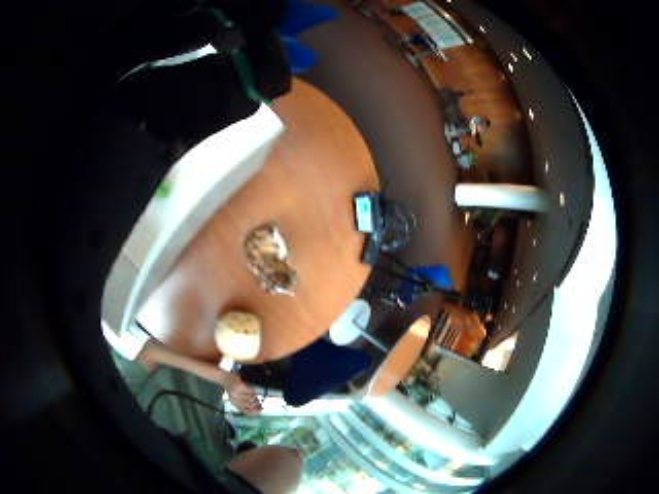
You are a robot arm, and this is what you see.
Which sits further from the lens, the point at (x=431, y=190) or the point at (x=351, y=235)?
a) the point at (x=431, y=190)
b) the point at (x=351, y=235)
a

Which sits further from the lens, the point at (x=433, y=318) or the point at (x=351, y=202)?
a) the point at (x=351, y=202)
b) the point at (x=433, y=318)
b

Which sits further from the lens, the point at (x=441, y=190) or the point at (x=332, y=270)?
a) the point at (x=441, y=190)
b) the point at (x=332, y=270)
a

